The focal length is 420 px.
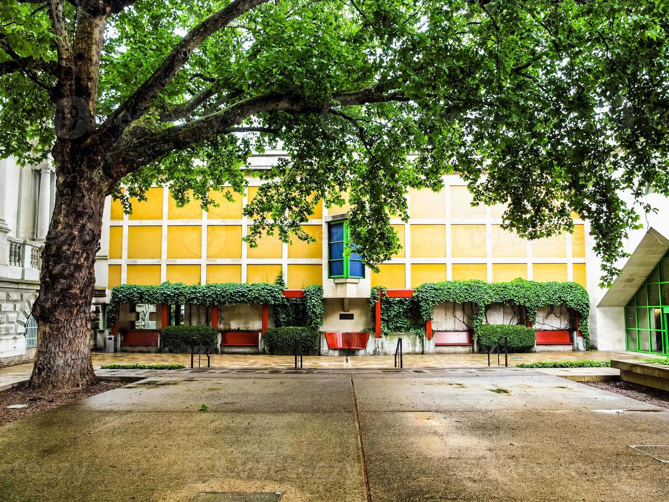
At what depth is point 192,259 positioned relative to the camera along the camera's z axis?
20.3 m

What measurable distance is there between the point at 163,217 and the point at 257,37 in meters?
13.1

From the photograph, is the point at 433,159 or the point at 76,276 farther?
the point at 433,159

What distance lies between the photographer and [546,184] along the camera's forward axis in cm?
972

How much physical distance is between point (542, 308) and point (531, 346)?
2.25 m

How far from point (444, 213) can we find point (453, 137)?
32.4ft

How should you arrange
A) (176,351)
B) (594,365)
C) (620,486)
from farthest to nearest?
(176,351), (594,365), (620,486)

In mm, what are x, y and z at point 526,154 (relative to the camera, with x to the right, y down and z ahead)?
(4215, -2107, 9211)

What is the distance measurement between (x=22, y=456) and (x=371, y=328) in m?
15.6

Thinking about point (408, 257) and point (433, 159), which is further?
point (408, 257)

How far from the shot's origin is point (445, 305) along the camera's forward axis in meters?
19.7

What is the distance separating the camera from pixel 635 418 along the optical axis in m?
6.11

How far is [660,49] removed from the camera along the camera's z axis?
6.64 metres

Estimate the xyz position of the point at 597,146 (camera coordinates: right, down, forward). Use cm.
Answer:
(512, -204, 816)

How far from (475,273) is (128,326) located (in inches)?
660

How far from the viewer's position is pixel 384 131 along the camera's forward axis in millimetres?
11008

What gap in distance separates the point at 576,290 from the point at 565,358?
14.6ft

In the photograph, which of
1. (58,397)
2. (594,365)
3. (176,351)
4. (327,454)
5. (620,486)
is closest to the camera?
(620,486)

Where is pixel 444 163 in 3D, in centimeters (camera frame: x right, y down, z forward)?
(306, -244, 1171)

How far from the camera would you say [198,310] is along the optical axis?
19750 millimetres

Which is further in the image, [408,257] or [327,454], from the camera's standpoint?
[408,257]

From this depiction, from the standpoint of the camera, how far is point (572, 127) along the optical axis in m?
8.09

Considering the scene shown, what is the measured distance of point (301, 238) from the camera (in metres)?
13.5
